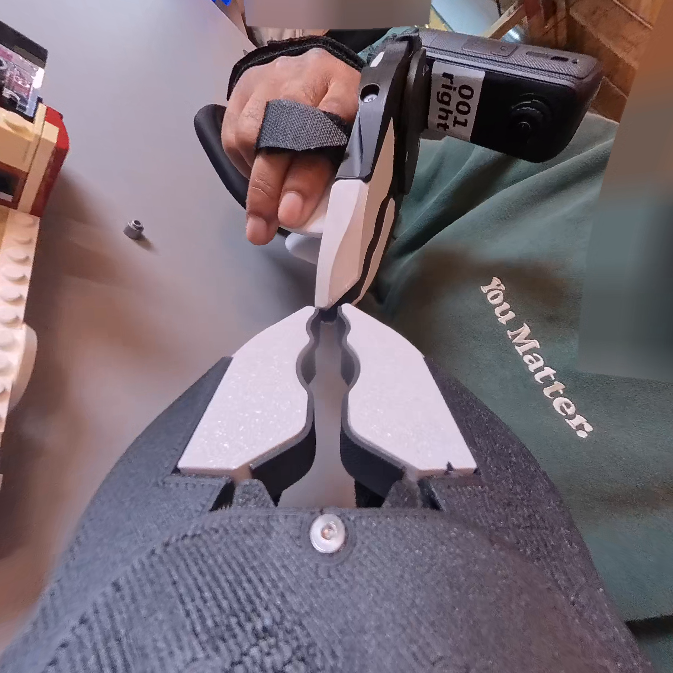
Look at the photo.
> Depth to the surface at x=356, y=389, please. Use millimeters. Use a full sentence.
The distance between the lens and the surface at x=356, y=389 is 84 mm.
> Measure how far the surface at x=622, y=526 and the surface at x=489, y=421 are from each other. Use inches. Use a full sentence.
Going straight from the surface at x=622, y=526 to the surface at x=489, y=421 covers 7.4 in.
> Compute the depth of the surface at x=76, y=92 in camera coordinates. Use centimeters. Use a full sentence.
The surface at x=76, y=92 lies at roughly 17.4 cm from the camera.
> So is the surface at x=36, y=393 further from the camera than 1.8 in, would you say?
Yes.
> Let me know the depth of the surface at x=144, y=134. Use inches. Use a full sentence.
Along the camera's viewing axis, the surface at x=144, y=134 is 8.0 in out.
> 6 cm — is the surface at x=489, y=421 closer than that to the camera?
No.
